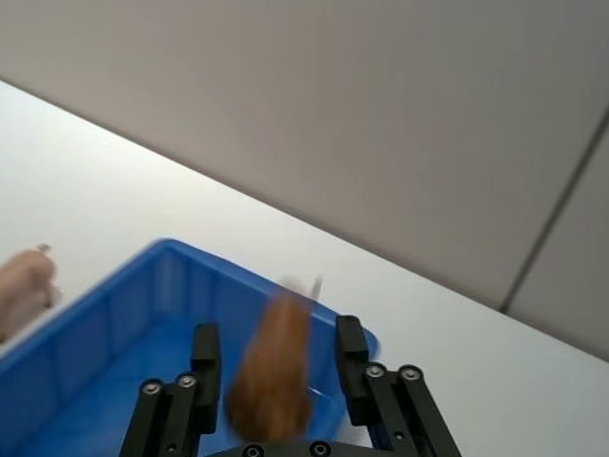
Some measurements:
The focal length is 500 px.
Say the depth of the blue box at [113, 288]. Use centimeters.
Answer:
32.0
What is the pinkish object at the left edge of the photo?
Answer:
A toy animal, perhaps a pig
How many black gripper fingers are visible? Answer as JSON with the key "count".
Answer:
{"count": 2}
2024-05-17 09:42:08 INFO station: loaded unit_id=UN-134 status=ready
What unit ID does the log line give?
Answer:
The unit ID in the log line is UN-134.
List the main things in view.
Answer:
Blue bin, blurry brown object, pinkish toy animal, black gripper, white surface, grey wall
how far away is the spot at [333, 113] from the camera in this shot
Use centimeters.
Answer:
48.9
